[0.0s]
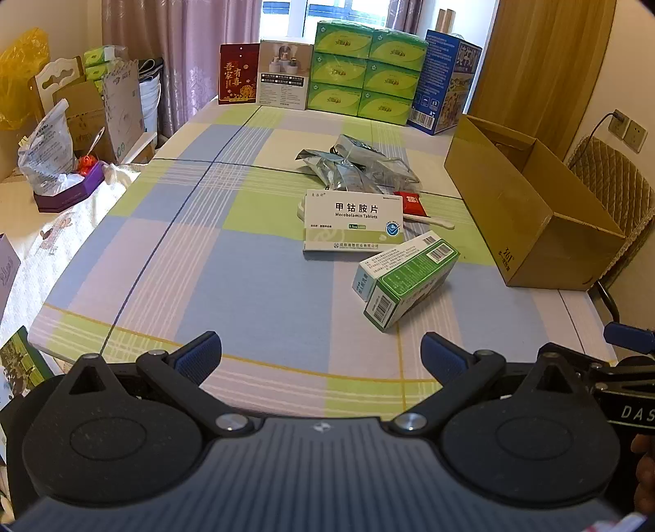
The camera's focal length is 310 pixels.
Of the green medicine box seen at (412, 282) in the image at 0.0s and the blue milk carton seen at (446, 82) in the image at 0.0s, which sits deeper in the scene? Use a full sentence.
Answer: Of the pair the green medicine box seen at (412, 282) in the image at 0.0s and the blue milk carton seen at (446, 82) in the image at 0.0s, the one farther out is the blue milk carton.
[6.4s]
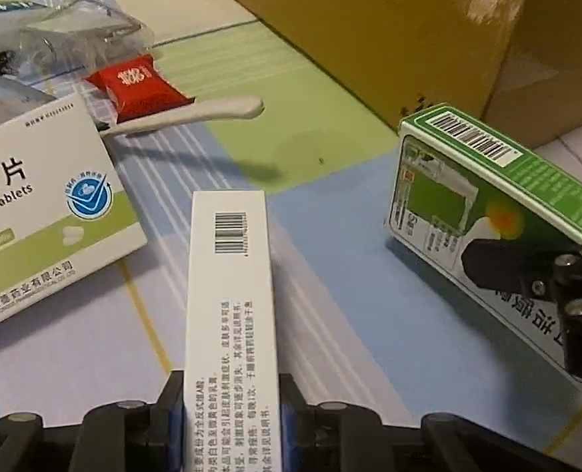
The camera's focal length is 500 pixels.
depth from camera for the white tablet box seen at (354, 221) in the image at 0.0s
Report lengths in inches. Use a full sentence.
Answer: The white tablet box seen at (354, 221) in the image at 0.0s lies at roughly 13.9 in from the camera.
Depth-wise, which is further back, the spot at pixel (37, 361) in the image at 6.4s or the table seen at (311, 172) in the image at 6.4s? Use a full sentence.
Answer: Of the spot at pixel (37, 361) in the image at 6.4s and the table seen at (311, 172) in the image at 6.4s, the one farther from the camera is the table seen at (311, 172) in the image at 6.4s.
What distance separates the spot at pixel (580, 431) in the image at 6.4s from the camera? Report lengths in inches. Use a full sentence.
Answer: The spot at pixel (580, 431) in the image at 6.4s sits 7.1 in from the camera.
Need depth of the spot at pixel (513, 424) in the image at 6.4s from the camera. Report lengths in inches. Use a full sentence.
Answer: Measured from the camera, the spot at pixel (513, 424) in the image at 6.4s is 7.1 in away.
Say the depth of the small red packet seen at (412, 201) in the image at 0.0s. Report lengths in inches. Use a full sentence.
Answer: The scene depth at the small red packet seen at (412, 201) in the image at 0.0s is 17.4 in.
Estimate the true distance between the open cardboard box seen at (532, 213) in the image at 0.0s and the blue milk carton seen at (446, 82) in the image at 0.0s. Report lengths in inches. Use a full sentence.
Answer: A string stretched from the open cardboard box seen at (532, 213) in the image at 0.0s to the blue milk carton seen at (446, 82) in the image at 0.0s would measure 18.8 in.
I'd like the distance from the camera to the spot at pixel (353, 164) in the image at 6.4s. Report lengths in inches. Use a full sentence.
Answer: The picture puts the spot at pixel (353, 164) in the image at 6.4s at a depth of 10.6 in.
